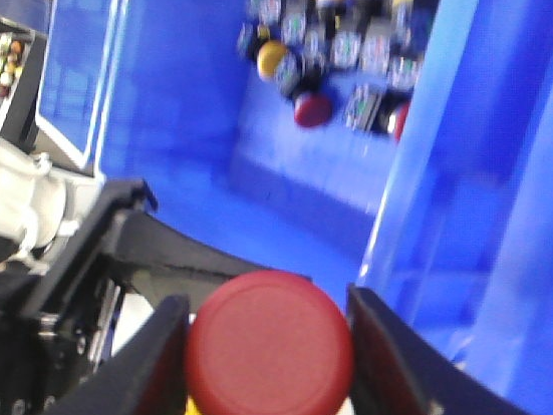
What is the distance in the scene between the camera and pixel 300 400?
0.090 metres

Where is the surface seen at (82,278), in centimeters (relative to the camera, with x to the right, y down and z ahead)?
(-7.1, 2.6, 17.9)

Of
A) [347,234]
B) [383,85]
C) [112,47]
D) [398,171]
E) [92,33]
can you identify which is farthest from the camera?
[92,33]

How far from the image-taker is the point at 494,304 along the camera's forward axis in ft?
0.477

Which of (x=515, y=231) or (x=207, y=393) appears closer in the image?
(x=207, y=393)

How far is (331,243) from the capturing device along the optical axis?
42.7 centimetres

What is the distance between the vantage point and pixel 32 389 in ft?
0.556

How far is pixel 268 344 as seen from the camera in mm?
95

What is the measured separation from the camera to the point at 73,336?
178 mm

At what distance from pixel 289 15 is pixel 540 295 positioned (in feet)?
1.281

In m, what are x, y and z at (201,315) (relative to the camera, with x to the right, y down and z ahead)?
(-0.015, 0.022, 0.100)

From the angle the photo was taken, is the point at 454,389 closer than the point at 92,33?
Yes

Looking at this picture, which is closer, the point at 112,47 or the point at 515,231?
the point at 515,231

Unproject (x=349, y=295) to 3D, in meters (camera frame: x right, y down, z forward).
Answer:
(0.016, 0.020, 0.110)

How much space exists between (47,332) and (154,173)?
0.384 m

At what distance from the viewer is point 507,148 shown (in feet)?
0.613

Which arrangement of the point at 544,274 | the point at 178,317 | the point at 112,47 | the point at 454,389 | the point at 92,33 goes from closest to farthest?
the point at 454,389 < the point at 178,317 < the point at 544,274 < the point at 112,47 < the point at 92,33

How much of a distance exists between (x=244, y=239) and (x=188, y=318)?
0.313m

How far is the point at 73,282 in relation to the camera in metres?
0.177

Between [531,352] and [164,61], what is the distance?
46.6cm

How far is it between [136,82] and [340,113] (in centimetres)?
22.3

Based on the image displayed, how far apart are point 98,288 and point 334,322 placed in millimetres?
121

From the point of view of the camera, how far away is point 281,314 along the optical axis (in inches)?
3.86
